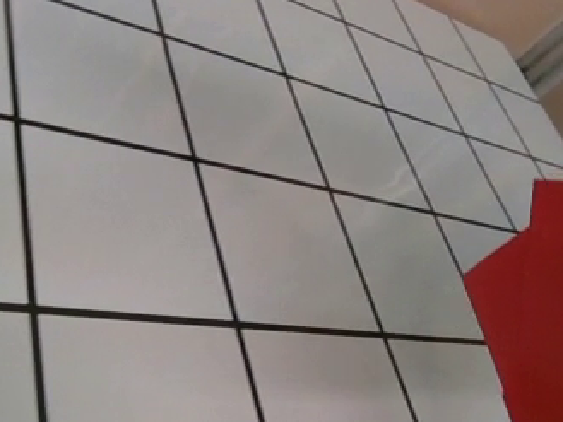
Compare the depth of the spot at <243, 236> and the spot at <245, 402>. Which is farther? spot at <243, 236>
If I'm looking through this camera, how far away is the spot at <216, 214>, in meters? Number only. 0.352
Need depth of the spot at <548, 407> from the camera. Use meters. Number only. 0.274
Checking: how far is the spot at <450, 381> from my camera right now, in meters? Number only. 0.391
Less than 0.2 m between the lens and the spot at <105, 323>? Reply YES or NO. NO
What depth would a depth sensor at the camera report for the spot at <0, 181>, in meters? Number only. 0.279
